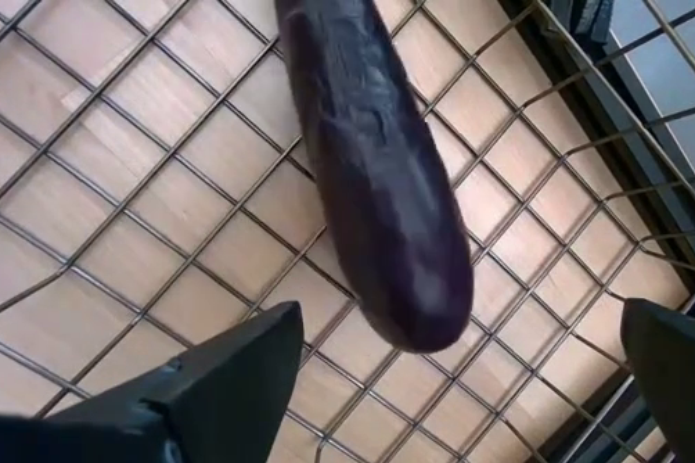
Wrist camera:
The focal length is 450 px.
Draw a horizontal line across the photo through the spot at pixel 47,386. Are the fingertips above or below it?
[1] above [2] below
1
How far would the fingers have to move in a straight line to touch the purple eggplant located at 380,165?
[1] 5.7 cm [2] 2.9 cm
1
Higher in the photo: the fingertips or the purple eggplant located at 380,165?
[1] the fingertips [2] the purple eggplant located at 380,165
2
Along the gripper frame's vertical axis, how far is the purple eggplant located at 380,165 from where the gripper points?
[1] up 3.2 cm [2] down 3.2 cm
1
